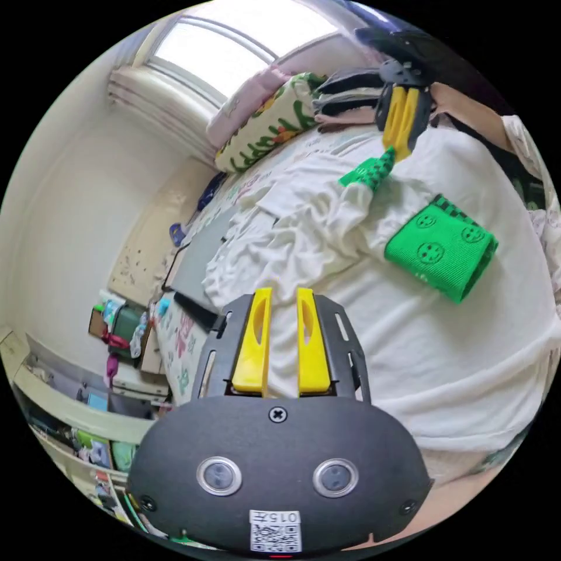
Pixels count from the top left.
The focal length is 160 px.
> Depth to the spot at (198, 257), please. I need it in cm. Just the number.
86.3
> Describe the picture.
A fisheye view shows two grippers with yellow jaws over a bed with white fabric and green smiley-patterned cloth items, near a bright window and cluttered shelves.
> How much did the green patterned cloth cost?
Can't tell from the photo.
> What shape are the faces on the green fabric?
The smiley faces on the green fabric are round.
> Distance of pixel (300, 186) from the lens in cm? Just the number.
41.0
